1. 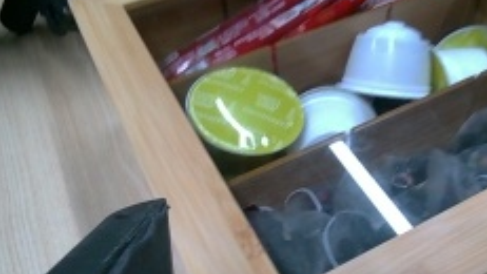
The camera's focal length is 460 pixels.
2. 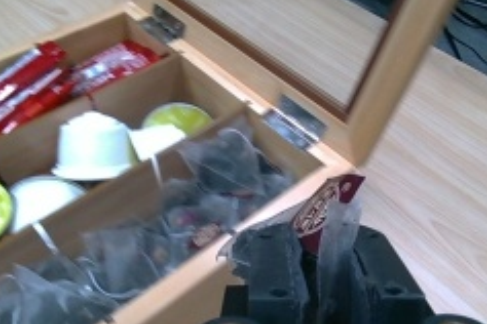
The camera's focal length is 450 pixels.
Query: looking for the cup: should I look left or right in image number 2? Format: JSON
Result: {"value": "left"}
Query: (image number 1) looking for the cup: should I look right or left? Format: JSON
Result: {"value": "right"}
